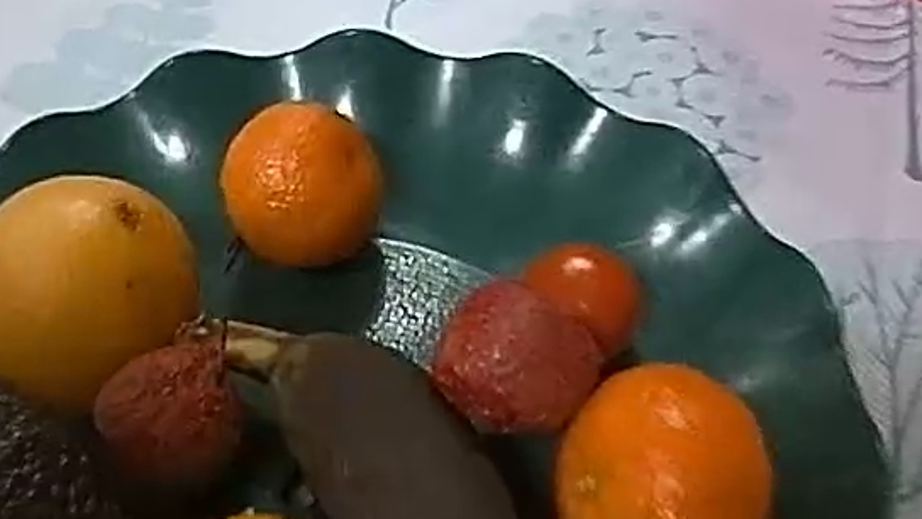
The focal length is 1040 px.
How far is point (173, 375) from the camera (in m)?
0.21
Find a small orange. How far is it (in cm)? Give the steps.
Position in the image: (302, 173)
Edge pixels: (301, 102), (301, 267)
Span in the image = 267 - 102 = 165 px
Real span: about 3.8 cm
Distance from the camera = focal length * real span / span in the image = 1040 * 3.8 / 165 = 24.0 cm
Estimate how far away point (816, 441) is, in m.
0.20
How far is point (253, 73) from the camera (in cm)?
26.8
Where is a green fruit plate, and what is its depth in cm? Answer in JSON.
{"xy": [500, 167], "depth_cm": 25.4}
